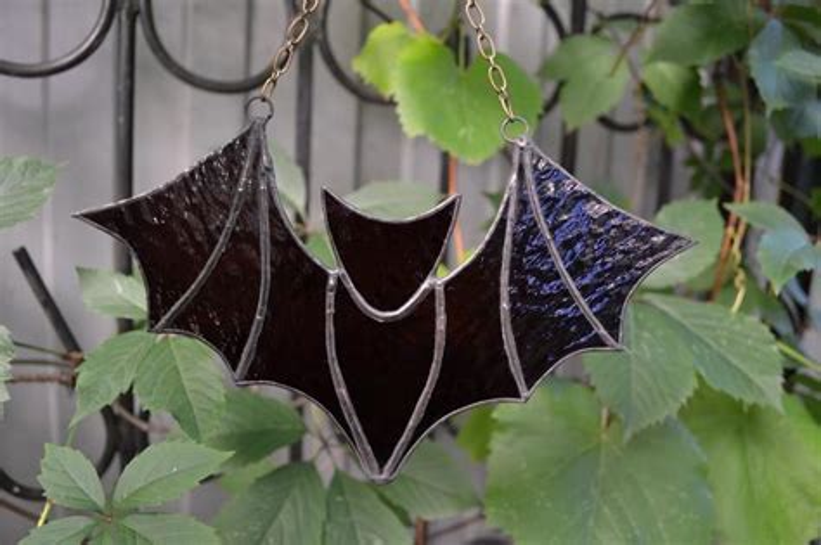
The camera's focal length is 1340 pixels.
**Question:** is the bat wing at <231, 269> closer than 70 centimeters to the camera
(yes/no)
**Answer:** Yes.

**Question:** Looking at this photo, is the dark purple glass panel at <541, 300> or the green leaf at <458, 99> farther from where the picture was taken?
**Answer:** The green leaf.

**Question:** Range to point <551, 291> (cm)?
**Answer:** Around 50.8 centimeters.

**Question:** For this image, determine the depth of point <452, 121>. In cm, please.
**Answer:** Around 67.7 centimeters.

**Question:** please estimate depth for point <198, 405>
In cm, please.
**Answer:** Around 57.3 centimeters.

**Question:** How far away from the viewer does point <496, 353> sit (cm)?
**Answer:** Around 51.2 centimeters.

**Question:** Distance of the green leaf at <458, 99> relative to the dark purple glass panel at <541, 300> (cm)?
**Answer:** Around 20.3 centimeters.

